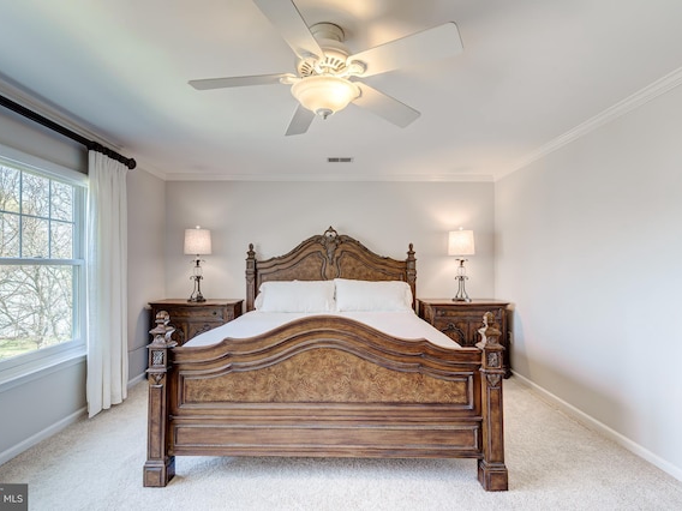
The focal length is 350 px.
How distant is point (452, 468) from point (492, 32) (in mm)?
2485

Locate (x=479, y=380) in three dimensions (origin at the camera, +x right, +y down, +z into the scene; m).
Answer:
(0.82, 0.74, 2.13)

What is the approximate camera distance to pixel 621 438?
2590mm

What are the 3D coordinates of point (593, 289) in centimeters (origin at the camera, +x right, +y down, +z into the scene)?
(201, 27, 290)

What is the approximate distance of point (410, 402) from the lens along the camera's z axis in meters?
2.12

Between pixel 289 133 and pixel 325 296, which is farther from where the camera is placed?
pixel 325 296

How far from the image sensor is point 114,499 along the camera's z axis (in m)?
1.90

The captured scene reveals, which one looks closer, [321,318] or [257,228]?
[321,318]

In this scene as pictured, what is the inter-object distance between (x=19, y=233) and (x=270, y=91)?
2.05 meters

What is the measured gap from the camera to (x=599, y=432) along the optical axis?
9.10 feet

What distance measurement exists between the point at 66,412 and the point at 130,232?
173 centimetres

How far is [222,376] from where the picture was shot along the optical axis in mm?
2119

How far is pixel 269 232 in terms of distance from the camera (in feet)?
14.5

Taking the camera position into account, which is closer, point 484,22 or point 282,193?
point 484,22

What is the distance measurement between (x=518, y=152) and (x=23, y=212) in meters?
4.30

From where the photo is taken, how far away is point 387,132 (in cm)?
302

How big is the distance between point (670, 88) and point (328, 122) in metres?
2.21

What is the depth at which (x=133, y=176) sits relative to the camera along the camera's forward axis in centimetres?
367

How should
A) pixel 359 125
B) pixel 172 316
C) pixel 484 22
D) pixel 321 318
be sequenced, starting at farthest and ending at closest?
pixel 172 316 → pixel 359 125 → pixel 321 318 → pixel 484 22

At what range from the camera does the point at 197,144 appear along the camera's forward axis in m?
3.27

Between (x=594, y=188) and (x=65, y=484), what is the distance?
4.18 metres

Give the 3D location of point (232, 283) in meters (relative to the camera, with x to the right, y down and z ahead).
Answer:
(-1.36, 0.35, 4.37)

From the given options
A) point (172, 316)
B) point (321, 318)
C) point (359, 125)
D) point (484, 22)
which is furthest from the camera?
point (172, 316)
